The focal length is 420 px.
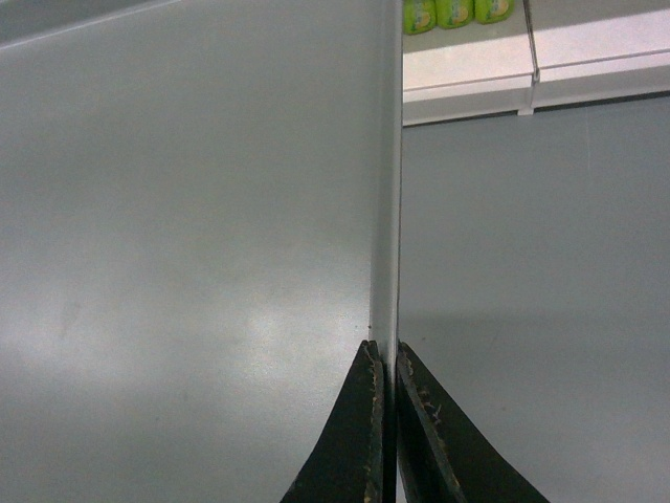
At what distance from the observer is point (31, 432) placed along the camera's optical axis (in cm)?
12.9

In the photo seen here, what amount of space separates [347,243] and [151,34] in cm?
14.4

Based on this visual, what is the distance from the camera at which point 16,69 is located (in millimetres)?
213

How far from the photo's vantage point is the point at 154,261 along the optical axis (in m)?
0.14

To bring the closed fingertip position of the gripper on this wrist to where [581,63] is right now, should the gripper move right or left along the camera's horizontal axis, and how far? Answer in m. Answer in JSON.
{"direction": "right", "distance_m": 0.554}

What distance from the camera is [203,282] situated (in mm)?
128

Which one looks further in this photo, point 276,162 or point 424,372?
point 276,162

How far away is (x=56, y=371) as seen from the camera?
13.4 centimetres

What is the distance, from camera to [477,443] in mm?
65

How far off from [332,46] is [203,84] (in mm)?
53

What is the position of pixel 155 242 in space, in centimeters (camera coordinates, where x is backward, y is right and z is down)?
(-14.0, -6.3, -0.5)

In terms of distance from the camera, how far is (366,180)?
0.403 ft

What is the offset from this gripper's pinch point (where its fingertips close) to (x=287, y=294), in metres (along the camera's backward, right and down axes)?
(-0.017, -0.025, -0.012)

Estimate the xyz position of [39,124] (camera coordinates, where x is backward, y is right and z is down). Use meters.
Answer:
(-0.190, -0.138, -0.061)

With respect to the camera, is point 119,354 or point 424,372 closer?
point 424,372

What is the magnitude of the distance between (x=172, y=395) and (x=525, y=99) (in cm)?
119.3

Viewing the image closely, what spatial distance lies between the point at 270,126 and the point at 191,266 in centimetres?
5.5

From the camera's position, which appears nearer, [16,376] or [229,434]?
[229,434]

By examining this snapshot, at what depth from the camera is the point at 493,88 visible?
106.1cm

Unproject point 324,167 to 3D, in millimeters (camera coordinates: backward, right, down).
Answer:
(-131, -6, -28)

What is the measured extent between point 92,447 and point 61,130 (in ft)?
0.45

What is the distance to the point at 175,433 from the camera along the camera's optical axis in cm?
11.4

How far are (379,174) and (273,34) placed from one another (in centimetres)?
8.1

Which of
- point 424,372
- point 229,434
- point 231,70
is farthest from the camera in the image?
point 231,70

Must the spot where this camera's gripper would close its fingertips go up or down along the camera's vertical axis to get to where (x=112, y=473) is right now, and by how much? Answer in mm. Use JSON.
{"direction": "down", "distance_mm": 37}

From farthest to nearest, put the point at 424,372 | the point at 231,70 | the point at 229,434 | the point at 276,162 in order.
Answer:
the point at 231,70
the point at 276,162
the point at 229,434
the point at 424,372

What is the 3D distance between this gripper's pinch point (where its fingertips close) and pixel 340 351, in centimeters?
1.1
